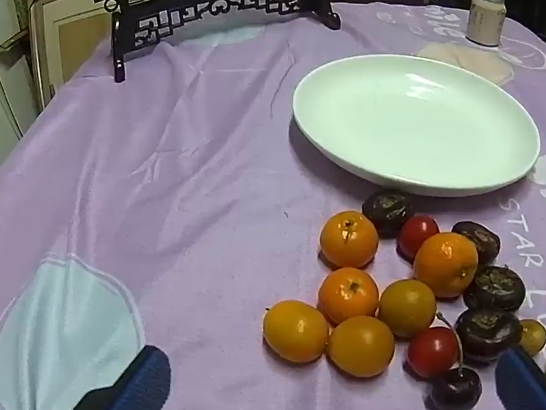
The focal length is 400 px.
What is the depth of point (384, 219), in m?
0.297
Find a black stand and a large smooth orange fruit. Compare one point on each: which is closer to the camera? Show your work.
Black stand: at (141, 25), depth ≈ 53.2 cm
Large smooth orange fruit: at (448, 259), depth ≈ 25.0 cm
Comparison: 25.0 < 53.2
Closer: large smooth orange fruit
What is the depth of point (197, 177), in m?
0.344
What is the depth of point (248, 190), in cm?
33.7
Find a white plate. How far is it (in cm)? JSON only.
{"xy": [415, 125], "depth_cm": 40.9}
